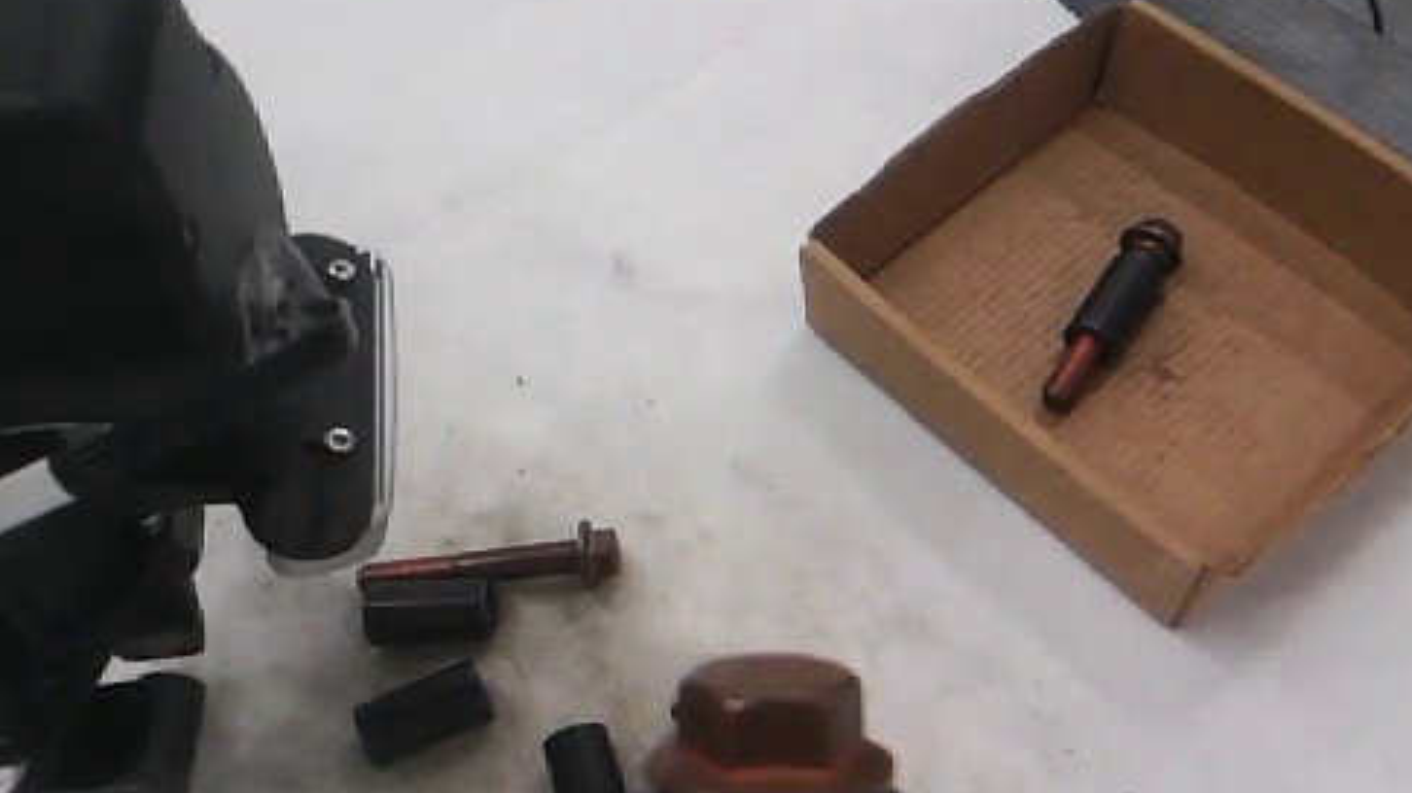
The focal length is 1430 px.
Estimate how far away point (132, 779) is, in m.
0.356
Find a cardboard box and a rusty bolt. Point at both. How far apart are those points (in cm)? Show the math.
Cardboard box: at (1340, 287), depth ≈ 46.4 cm
Rusty bolt: at (771, 724), depth ≈ 11.0 cm
Gap in the image plane ≈ 20.3 cm
Depth gap = 46.4 − 11.0 = 35.4 cm
Distance = √(gap in the image plane² + depth gap²) = √(20.3² + 35.4²) = 40.8 cm
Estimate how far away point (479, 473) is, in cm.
43.3
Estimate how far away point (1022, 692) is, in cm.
39.9
